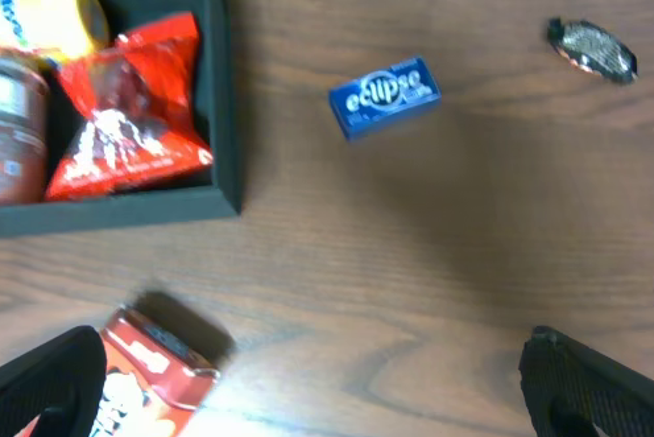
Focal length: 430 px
From the gripper camera's point of view, where exactly is the small dark candy? Please answer with x, y, z in m using the axes x right, y down, z forward.
0.226, -0.120, 0.337
